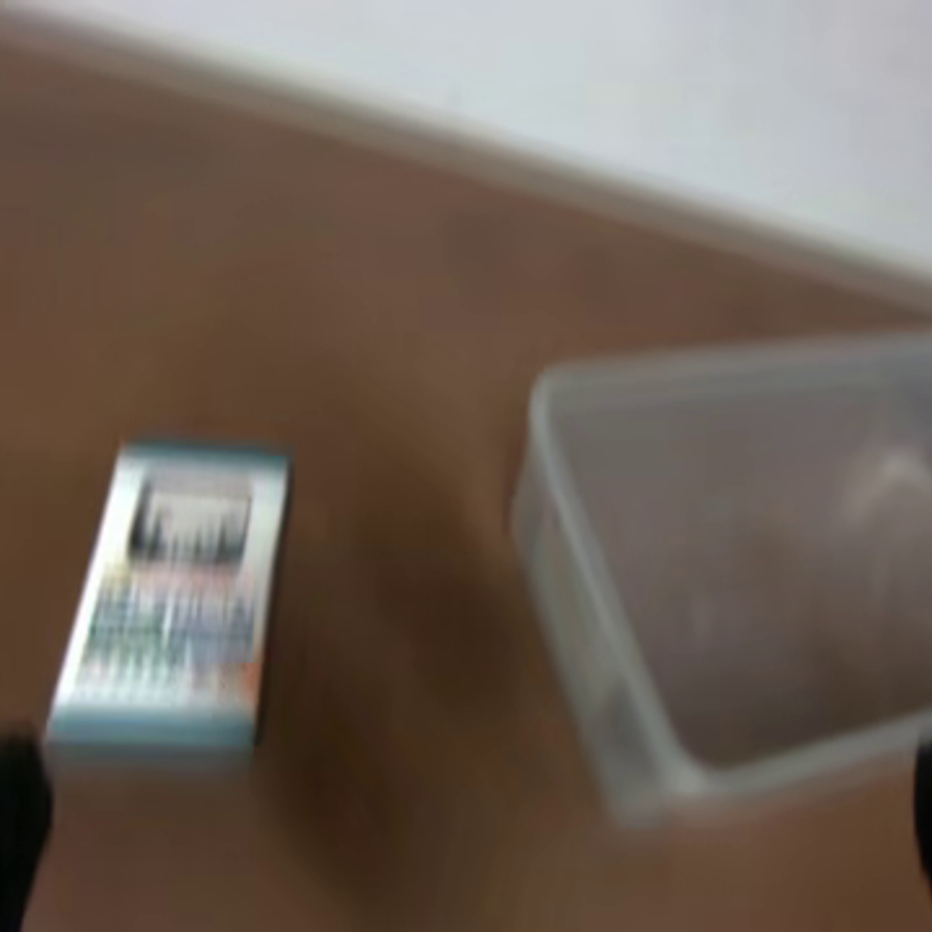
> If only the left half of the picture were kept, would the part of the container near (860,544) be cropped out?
yes
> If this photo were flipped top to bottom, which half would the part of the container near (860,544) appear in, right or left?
right
